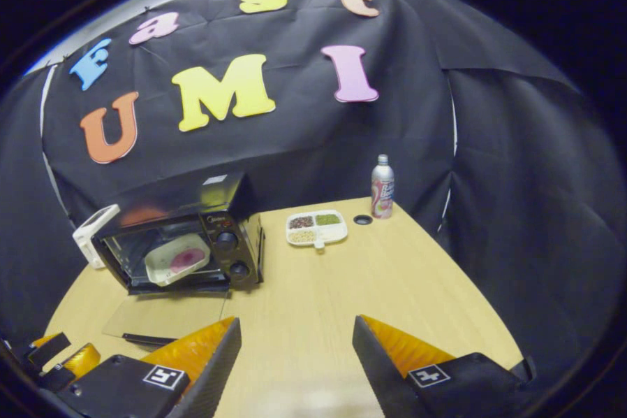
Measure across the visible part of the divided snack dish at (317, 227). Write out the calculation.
Actual span ≈ 16.1 cm
Edges: (285, 233), (346, 226)
Span in pixels = √((346 − 285)² + (233 − 226)²) = 61 px
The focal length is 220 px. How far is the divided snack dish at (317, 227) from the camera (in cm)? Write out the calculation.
Distance from the camera = focal length × actual span / span in pixels = 220 × 16.1 / 61 = 58.1 cm
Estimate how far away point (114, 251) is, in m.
0.381
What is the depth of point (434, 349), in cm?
8.5
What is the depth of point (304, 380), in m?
0.253
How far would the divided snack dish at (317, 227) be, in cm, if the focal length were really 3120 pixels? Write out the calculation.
Distance from the camera = focal length × actual span / span in pixels = 3120 × 16.1 / 61 = 823.5 cm
